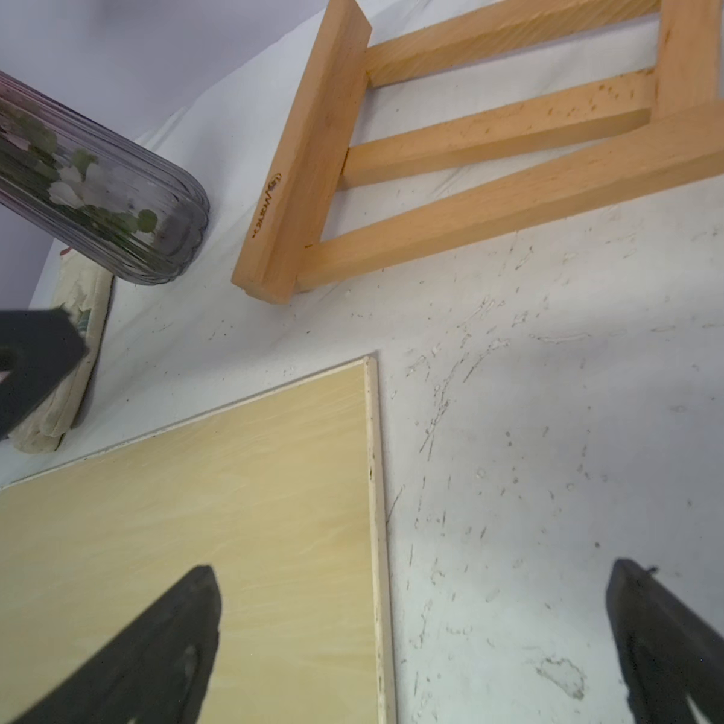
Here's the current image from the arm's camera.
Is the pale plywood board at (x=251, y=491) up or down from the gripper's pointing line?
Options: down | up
down
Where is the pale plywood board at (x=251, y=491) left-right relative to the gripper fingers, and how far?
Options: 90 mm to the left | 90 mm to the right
90 mm to the left
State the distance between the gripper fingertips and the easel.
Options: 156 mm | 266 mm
156 mm
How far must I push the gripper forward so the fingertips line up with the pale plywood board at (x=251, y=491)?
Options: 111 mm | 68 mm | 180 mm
111 mm
